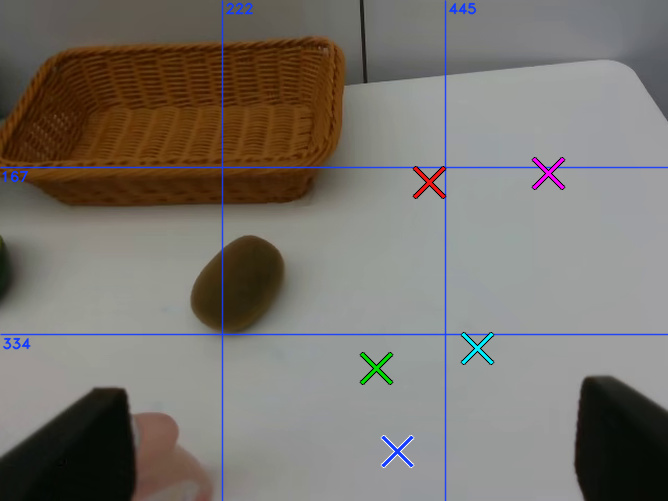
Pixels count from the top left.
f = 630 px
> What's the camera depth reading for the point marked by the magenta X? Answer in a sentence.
The camera's distance to the point marked by the magenta X comes out to 556 mm.
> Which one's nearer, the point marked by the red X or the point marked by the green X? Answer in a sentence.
Measured from the camera, the closer of the point marked by the red X and the point marked by the green X is the point marked by the green X.
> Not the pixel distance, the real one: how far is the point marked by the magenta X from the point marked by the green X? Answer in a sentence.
The 3D distance between the point marked by the magenta X and the point marked by the green X comes to 247 mm.
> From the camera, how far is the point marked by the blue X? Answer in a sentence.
The point marked by the blue X appears at a camera distance of 396 mm.
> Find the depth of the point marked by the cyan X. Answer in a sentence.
From the viewpoint of this photo, the point marked by the cyan X is 441 mm away.
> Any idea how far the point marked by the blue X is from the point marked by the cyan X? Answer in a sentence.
The direct distance between the point marked by the blue X and the point marked by the cyan X works out to 94 mm.
